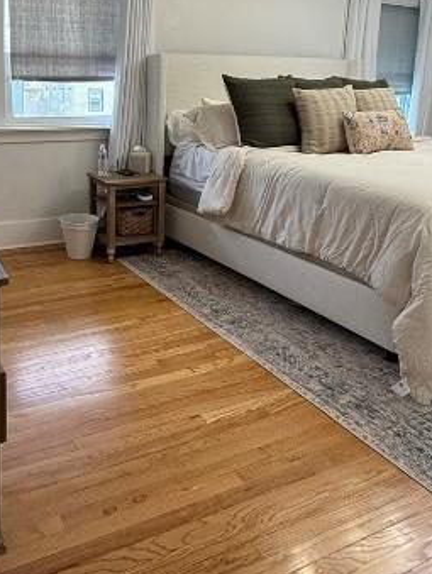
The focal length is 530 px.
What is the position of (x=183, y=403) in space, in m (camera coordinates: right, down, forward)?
(-0.15, 0.43, 2.22)

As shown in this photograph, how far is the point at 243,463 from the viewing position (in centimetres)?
196

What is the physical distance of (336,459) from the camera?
2.05 m

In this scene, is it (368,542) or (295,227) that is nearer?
(368,542)

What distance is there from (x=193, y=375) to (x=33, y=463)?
809 millimetres

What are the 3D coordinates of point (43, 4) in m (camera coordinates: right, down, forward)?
(-1.16, -1.91, 3.12)

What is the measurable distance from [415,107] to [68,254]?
3.95 meters

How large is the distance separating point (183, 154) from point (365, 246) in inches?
62.5

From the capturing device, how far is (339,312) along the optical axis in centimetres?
273

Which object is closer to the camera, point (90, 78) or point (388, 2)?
point (90, 78)

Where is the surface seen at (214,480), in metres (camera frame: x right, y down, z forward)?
(-0.03, 0.59, 1.87)

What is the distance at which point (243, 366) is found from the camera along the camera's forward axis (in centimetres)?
251

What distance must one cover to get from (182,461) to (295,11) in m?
3.80

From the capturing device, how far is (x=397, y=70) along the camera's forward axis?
17.5ft

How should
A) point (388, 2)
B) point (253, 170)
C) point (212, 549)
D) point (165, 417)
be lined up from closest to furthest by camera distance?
point (212, 549) < point (165, 417) < point (253, 170) < point (388, 2)

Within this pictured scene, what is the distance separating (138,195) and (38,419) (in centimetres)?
203

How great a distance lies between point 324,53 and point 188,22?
1436 mm

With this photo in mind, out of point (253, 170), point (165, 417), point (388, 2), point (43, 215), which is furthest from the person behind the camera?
point (388, 2)

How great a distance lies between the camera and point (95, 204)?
371cm

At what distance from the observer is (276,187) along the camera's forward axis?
2.91 m

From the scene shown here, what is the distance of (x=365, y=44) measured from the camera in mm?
4720

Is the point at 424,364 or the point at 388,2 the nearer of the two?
the point at 424,364

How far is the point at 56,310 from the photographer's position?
282 centimetres
